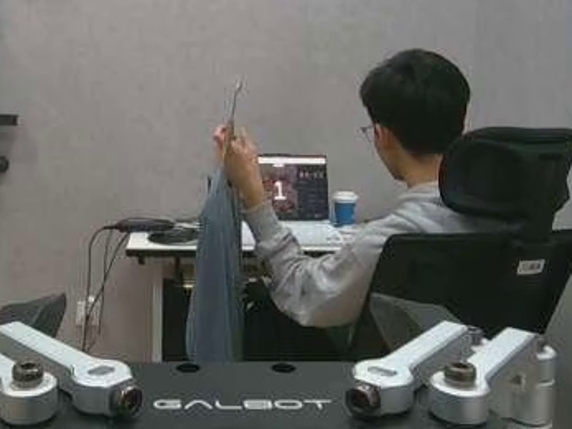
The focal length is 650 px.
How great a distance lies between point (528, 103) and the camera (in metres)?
2.195

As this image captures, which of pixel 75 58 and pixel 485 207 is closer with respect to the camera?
pixel 485 207

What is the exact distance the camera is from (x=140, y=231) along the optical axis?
2.126 m

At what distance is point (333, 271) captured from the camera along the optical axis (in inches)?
51.10

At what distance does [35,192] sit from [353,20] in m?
1.361

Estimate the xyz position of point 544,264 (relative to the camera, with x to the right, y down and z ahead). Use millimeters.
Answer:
(456, 86, 1242)

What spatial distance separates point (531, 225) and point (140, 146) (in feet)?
5.096

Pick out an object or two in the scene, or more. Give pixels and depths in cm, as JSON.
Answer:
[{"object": "counter", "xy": [162, 253], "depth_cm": 190.0}]

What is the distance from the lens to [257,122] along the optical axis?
2.415 m

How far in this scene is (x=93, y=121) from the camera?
7.619 ft

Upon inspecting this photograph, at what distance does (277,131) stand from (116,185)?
0.643 meters

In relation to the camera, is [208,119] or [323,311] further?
[208,119]

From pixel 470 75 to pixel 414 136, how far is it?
1.347m

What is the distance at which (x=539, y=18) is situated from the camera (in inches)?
83.28

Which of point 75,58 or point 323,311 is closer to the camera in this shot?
point 323,311

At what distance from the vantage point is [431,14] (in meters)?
2.482

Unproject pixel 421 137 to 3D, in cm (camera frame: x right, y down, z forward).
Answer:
(25.5, -15.0, 127.8)

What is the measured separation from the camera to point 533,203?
1.160m
